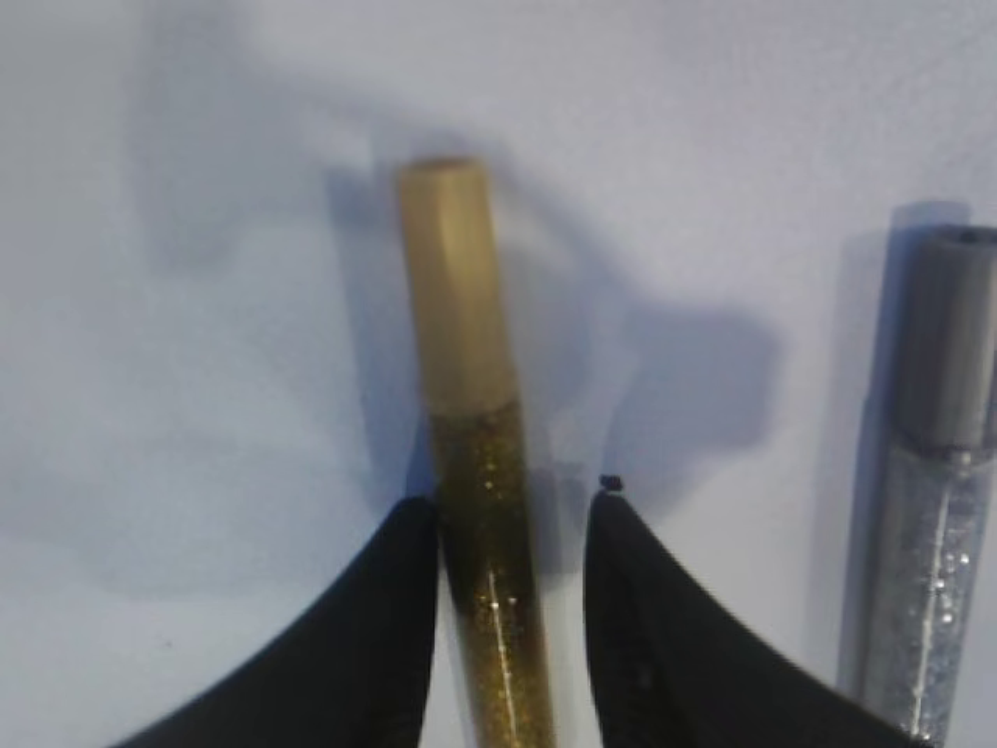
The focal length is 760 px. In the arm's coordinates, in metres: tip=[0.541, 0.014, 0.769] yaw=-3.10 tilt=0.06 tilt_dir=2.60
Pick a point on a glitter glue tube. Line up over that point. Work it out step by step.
Glitter glue tube: pixel (461, 338)
Where the gripper would land: (513, 550)
Gap right in the picture ≈ -0.008 m
Gap up in the picture ≈ 0.036 m
Picture right, in the arm's axes = (cos(yaw), sin(yaw)) = (cos(-3.10), sin(-3.10)) = (-0.999, -0.042)
Picture up, in the arm's axes = (-sin(yaw), cos(yaw)) = (0.042, -0.999)
Move = gap right · picture right + gap up · picture up = -0.008 · (-0.999, -0.042) + 0.036 · (0.042, -0.999) = (0.010, -0.036) m
Goal = tip + move = (0.541, 0.014) + (0.010, -0.036) = (0.551, -0.022) m
Length of the move = √(0.010² + (-0.036)²) = 0.037 m
Lined up to begin with (within 0.02 m)? 0.037 ≥ 0.02, so no
